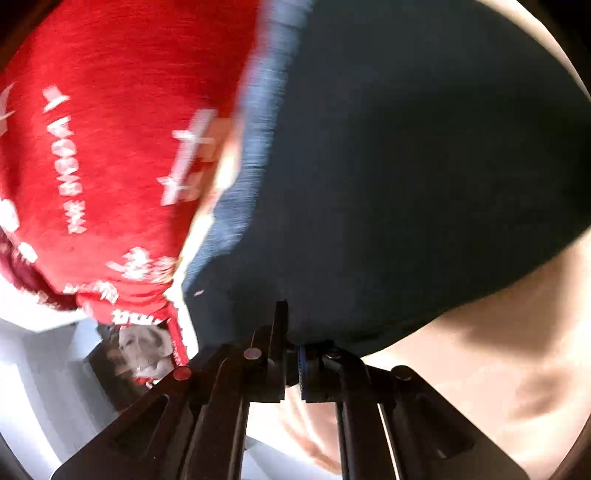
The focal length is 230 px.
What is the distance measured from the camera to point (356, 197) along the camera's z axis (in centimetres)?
12.9

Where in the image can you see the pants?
(425, 166)

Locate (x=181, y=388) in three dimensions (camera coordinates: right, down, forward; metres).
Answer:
(-0.036, 0.043, 0.058)

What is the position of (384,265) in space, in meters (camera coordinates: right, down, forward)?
(0.052, 0.007, 0.124)

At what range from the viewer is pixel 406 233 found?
0.12m

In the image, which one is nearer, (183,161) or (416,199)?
(416,199)

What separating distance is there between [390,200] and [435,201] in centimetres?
2.6

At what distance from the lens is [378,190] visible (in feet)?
0.40

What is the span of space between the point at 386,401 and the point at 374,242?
0.09 metres

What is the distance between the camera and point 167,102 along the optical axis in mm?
159

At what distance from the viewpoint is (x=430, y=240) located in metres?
0.11

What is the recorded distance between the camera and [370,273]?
130mm

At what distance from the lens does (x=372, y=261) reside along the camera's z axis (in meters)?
0.13

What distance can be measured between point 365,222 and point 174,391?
124 mm

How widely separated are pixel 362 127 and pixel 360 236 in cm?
6.6

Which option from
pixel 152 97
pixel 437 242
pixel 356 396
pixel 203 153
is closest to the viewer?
pixel 356 396

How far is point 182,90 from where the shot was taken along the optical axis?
0.15 metres
